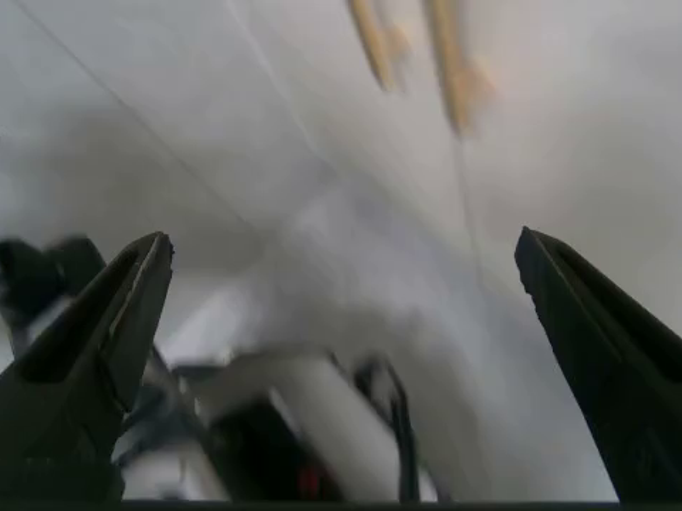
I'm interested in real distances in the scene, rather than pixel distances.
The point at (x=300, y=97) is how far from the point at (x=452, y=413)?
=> It's about 58.7 centimeters.
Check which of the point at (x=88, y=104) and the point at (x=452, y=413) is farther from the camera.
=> The point at (x=452, y=413) sits farther back.
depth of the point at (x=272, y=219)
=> I'd estimate 101.6 centimeters.
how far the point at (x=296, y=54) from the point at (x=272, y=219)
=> Best guess: 44.3 centimeters.
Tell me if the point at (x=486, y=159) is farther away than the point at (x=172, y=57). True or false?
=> false
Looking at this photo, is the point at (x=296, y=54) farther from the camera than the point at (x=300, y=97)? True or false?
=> false
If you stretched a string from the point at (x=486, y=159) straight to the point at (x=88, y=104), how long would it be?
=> Looks like 53.4 centimeters.
